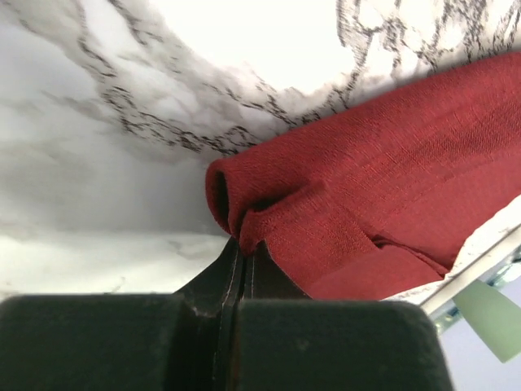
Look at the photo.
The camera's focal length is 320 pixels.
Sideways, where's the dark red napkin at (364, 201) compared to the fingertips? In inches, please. Close to 2.6 inches to the right.
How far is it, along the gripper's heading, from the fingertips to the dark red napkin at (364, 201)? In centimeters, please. Approximately 3.6 centimeters.
